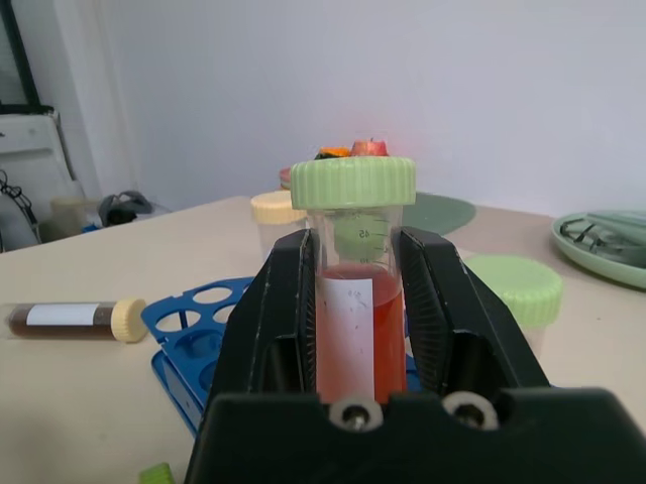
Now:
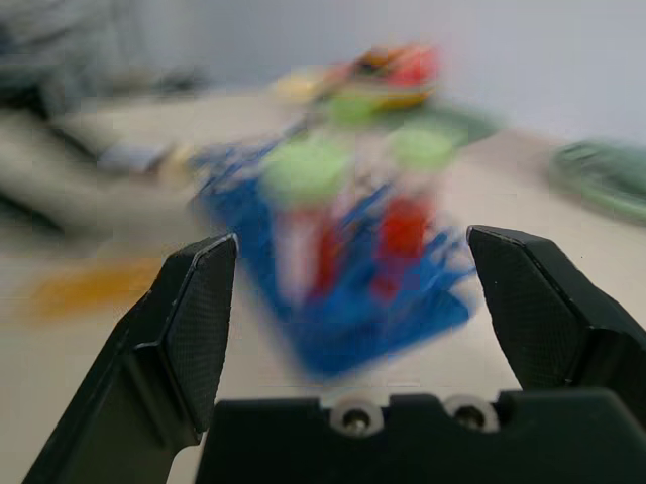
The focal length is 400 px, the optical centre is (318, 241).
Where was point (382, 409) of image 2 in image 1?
on the gripper
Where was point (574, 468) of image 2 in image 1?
on the gripper
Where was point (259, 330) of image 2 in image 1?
out of view
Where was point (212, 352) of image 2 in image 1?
on the gripper
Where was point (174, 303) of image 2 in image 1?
on the gripper
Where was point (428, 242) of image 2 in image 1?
hidden
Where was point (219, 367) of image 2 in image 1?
on the gripper
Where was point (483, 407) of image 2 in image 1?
on the gripper
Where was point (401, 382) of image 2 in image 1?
out of view
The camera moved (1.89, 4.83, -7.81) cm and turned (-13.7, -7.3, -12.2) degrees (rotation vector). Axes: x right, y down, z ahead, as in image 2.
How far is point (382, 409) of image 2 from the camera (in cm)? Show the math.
Match in image 1: it moves with the camera, so can't triangulate
Depth by eye ≈ 5.3 cm
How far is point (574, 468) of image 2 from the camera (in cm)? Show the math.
Match in image 1: it moves with the camera, so can't triangulate
Depth by eye ≈ 4.2 cm
